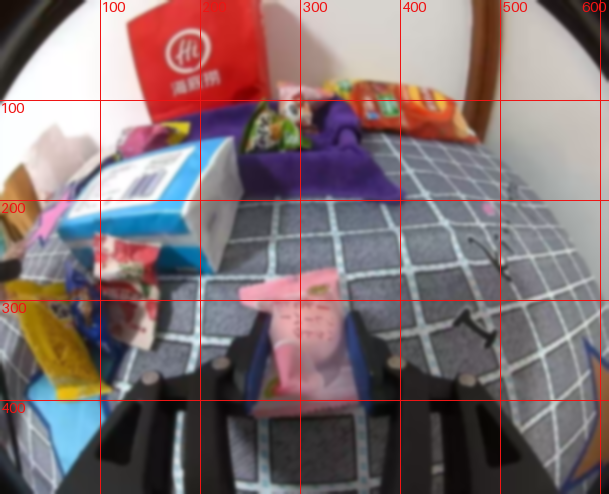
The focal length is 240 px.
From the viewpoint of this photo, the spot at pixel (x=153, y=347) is 11.1 centimeters away.
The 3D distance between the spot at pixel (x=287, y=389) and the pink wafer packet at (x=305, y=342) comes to 2.3 centimeters.
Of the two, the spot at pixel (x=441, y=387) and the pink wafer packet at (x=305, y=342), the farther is the pink wafer packet at (x=305, y=342).
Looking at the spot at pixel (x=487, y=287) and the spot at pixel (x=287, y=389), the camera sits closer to the spot at pixel (x=287, y=389).
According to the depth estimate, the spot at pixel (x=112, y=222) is 11.2 centimeters from the camera.
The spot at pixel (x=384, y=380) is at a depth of 7.0 centimeters.
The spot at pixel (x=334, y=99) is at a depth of 28.8 centimeters.
